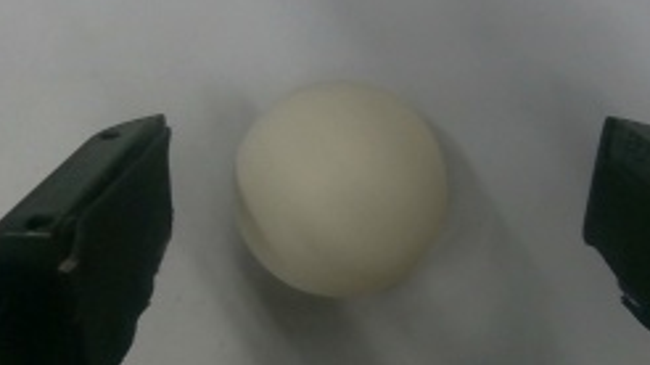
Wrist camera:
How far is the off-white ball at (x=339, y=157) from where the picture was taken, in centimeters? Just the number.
9.4
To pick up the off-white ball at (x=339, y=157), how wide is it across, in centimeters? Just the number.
3.6
